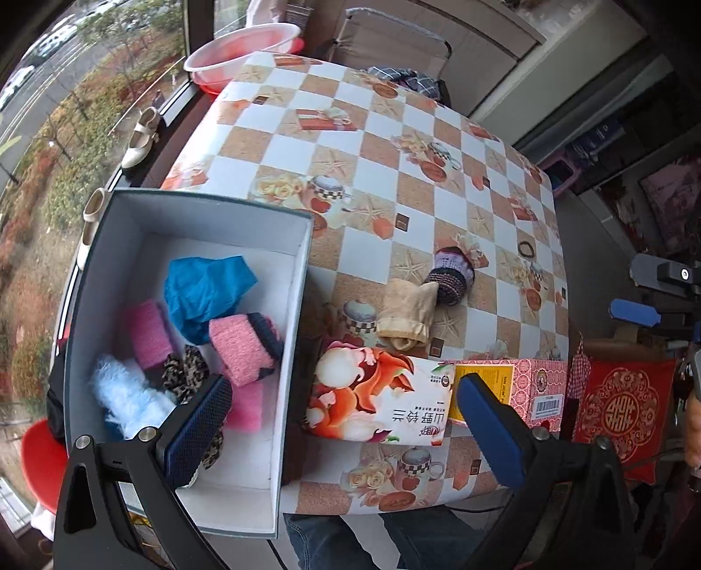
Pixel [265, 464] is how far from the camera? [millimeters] 250
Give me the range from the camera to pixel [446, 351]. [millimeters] 342
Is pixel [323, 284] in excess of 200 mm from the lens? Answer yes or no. yes
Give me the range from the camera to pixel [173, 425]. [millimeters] 67
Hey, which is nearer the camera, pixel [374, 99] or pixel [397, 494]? pixel [397, 494]
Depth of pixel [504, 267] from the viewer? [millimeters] 408
